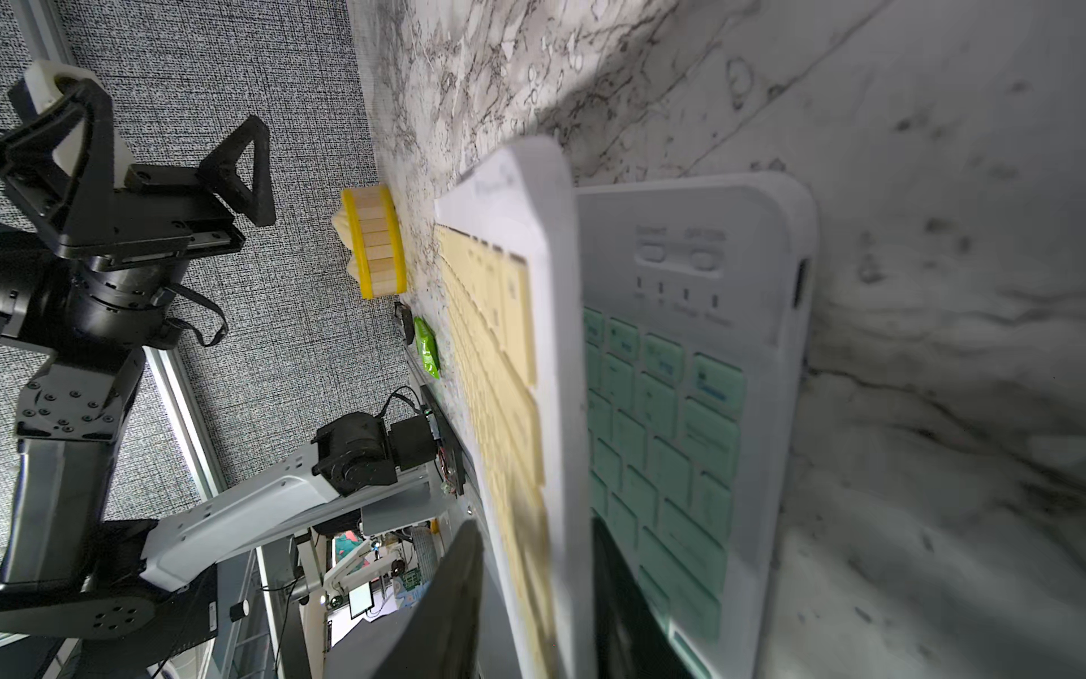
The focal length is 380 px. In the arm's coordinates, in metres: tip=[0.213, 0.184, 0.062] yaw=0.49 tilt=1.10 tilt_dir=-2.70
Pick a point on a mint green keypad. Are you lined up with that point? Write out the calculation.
Mint green keypad: pixel (665, 394)
Where the gripper would land, going straight down: (680, 477)
Error right in the image ~ -0.011 m
Error up in the image ~ 0.020 m
Image right, in the arm's axes = (cos(yaw), sin(yaw)) = (cos(0.49), sin(0.49)) = (0.882, 0.471)
Image up, in the arm's axes = (-sin(yaw), cos(yaw)) = (-0.471, 0.882)
Move = error right * image right + error up * image up = -0.011 * (0.882, 0.471) + 0.020 * (-0.471, 0.882) = (-0.019, 0.012) m
Target = tip + move = (0.213, 0.184) + (-0.019, 0.012) = (0.194, 0.196) m
Length of the move = sqrt((-0.019)**2 + 0.012**2) = 0.022 m
Lined up (within 0.02 m)? 0.022 >= 0.02, so no
